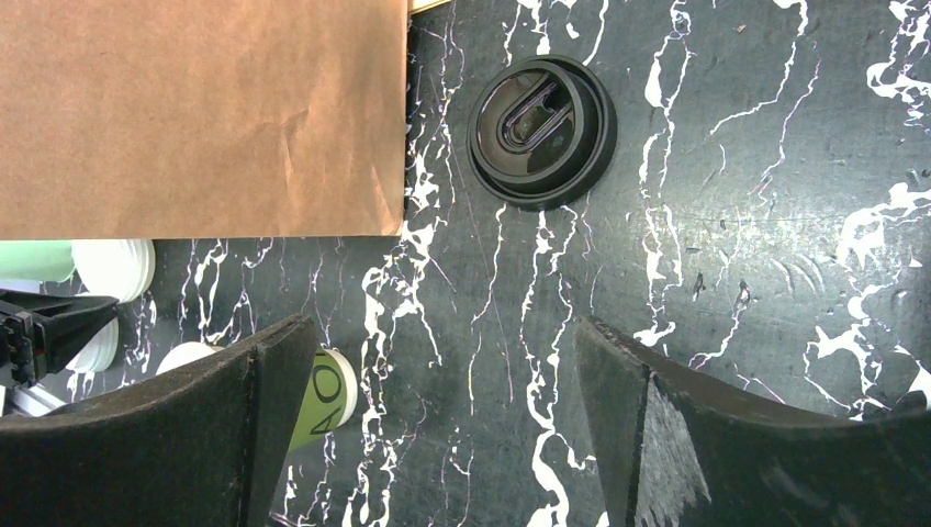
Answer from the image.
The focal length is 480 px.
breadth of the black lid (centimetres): 8.4
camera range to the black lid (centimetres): 26.7
